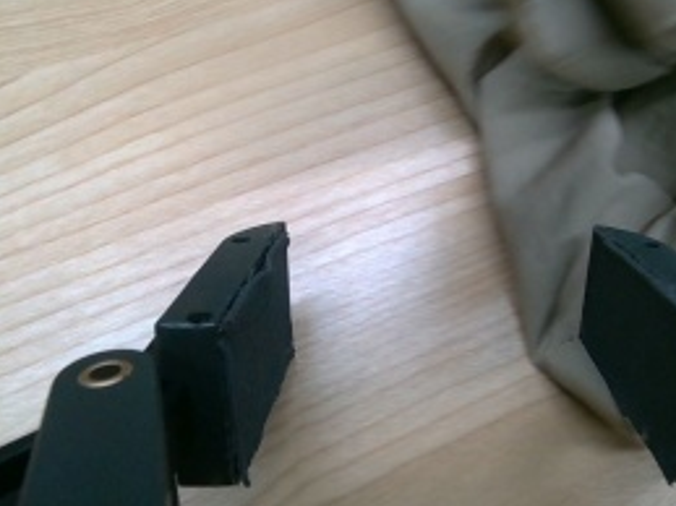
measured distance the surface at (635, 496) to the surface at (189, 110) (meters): 0.123
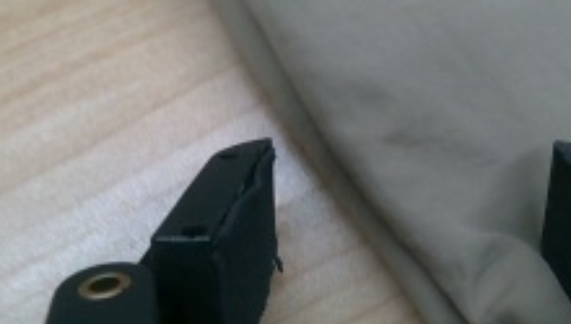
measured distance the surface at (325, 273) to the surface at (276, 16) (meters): 0.052
